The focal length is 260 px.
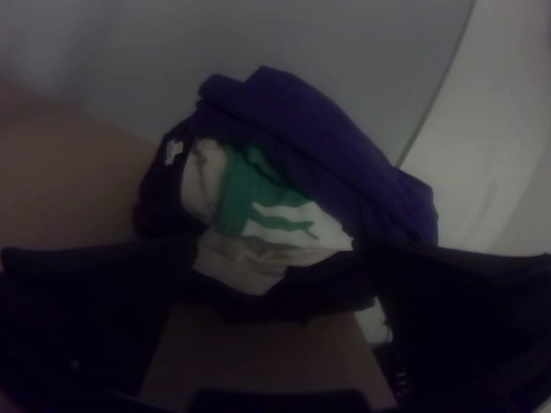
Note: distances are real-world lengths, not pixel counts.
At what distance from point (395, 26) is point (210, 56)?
512 millimetres

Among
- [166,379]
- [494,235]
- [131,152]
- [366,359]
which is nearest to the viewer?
[166,379]

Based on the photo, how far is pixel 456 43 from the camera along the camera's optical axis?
0.573 metres

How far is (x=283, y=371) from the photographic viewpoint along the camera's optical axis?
0.698ft

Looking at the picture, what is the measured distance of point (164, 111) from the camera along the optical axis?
1.915ft

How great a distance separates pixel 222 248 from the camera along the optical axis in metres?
0.201

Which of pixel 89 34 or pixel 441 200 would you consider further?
pixel 441 200

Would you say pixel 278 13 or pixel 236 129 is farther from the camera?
pixel 278 13

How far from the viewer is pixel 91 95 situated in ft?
1.709

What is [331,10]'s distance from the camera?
20.22 inches

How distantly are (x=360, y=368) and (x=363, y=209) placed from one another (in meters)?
0.187

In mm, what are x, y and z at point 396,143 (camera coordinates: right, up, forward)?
(365, 184, 720)

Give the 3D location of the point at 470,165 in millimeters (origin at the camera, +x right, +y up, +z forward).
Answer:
(754, 135, 806)

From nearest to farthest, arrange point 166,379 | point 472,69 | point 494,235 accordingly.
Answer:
point 166,379
point 472,69
point 494,235

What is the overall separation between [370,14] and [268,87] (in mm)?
549

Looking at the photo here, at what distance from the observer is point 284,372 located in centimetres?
21.2

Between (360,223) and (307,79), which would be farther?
(307,79)

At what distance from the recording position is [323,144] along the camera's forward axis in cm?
21.4

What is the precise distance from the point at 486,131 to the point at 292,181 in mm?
989

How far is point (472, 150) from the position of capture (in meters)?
0.775

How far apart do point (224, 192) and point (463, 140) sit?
3.026 ft

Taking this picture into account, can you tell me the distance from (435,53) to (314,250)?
0.765m

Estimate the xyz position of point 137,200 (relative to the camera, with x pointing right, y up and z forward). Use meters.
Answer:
(-0.192, 0.004, 0.330)
